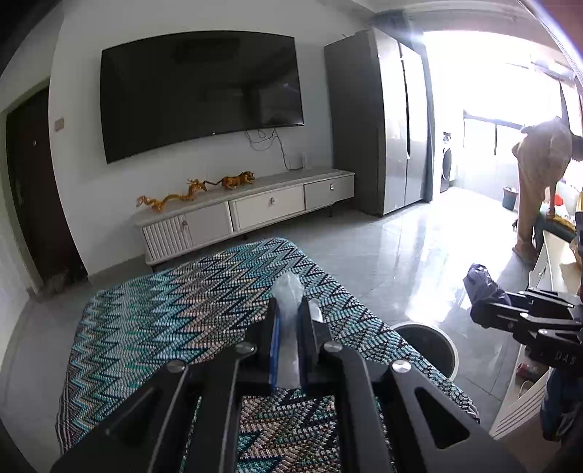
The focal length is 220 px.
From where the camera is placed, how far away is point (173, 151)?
130.3cm

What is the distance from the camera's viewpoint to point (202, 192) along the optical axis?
1481 mm

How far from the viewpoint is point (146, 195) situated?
1.301 meters

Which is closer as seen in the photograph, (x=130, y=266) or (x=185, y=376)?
(x=185, y=376)

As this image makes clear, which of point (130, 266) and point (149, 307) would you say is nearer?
point (149, 307)

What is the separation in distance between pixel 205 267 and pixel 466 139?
396.1 cm

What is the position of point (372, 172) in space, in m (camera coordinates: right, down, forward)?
(0.727, -0.632, 1.771)

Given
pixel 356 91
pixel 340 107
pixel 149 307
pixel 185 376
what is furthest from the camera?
pixel 340 107

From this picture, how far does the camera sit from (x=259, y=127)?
1.547 m

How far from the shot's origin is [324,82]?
1718 millimetres

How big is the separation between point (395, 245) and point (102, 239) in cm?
211.2

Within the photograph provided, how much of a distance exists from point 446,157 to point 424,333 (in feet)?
9.620

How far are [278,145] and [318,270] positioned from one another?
156.5 cm

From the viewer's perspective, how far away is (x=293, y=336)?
4.29 inches

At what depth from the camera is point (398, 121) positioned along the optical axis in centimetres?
154.9

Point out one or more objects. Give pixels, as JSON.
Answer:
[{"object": "crumpled clear plastic bag", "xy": [289, 291]}]

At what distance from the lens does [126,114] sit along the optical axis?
96.7 cm

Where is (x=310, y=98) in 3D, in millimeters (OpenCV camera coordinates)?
(198, -1343, 1723)
